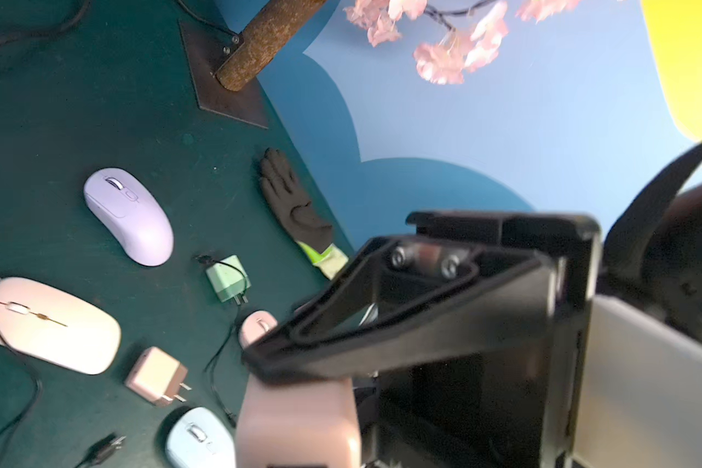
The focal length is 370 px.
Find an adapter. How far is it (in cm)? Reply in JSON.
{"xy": [155, 377], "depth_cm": 36.5}
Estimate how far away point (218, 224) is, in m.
0.508
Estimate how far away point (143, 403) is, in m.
0.373
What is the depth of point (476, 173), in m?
0.644
